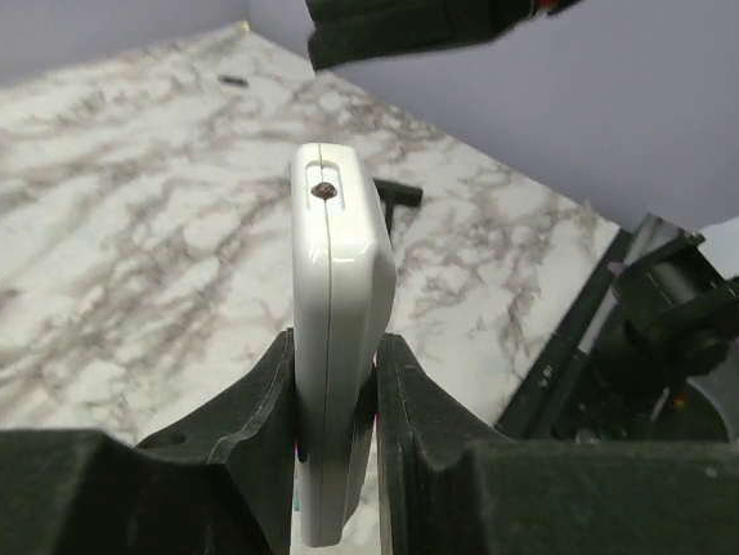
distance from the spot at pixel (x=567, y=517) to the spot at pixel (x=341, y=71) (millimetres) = 865
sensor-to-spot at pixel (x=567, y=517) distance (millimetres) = 30
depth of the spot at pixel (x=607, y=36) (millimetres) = 586
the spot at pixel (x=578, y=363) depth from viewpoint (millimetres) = 479
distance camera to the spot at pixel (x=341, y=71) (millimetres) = 820
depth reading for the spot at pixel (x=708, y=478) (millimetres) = 32
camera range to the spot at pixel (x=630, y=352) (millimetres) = 418
